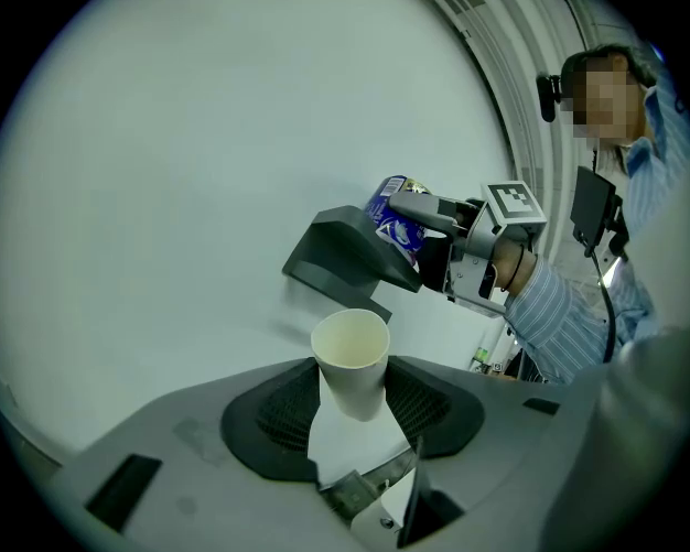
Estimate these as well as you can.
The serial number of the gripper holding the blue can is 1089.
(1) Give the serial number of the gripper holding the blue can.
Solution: 1089
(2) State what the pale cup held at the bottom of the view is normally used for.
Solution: It is normally used for holding drinks.
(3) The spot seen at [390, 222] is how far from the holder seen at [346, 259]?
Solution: 102 millimeters
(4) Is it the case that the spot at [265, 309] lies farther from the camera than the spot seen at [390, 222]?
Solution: Yes
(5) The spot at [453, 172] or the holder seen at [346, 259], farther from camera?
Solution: The spot at [453, 172]
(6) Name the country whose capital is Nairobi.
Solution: Kenya
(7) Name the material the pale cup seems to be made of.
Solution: Probably paper
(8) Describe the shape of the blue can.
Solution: It is a cylinder.
